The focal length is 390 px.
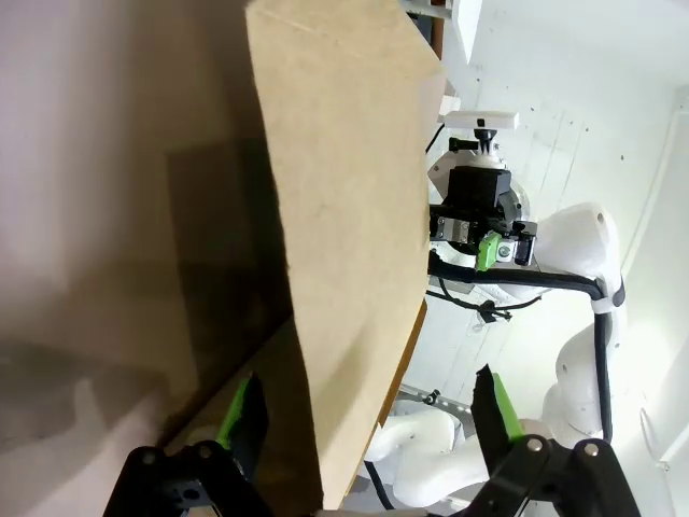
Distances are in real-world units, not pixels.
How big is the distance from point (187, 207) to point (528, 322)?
11.625ft

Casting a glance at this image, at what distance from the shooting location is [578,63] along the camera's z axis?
2239 mm

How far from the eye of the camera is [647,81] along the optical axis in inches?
81.85

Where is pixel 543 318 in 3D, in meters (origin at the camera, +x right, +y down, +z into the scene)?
(1.764, 0.476, 3.139)

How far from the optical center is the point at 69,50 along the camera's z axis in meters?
0.067

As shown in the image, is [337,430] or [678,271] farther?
[678,271]

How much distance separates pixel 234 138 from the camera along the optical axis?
0.493 ft

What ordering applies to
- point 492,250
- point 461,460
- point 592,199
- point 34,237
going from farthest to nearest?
point 592,199 > point 461,460 > point 492,250 > point 34,237

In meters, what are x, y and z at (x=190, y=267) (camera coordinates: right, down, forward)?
(-0.063, 0.001, 0.151)

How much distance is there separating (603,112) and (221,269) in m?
3.157

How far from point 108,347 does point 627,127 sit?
3.307 m

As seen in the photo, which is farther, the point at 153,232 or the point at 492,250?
the point at 492,250

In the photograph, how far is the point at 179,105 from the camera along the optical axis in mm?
113

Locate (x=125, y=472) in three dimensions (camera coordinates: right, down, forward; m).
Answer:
(-0.062, 0.059, 0.087)

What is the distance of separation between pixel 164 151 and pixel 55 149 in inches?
1.68

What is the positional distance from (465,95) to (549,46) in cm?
77.5

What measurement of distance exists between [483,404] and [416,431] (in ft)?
2.468

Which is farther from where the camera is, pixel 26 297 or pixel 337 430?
pixel 337 430

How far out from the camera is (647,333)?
2.113 metres

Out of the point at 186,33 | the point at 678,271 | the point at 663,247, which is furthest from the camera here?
the point at 663,247

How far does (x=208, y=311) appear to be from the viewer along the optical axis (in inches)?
6.88

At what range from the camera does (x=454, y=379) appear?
366.4 centimetres

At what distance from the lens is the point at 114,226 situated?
4.13 inches
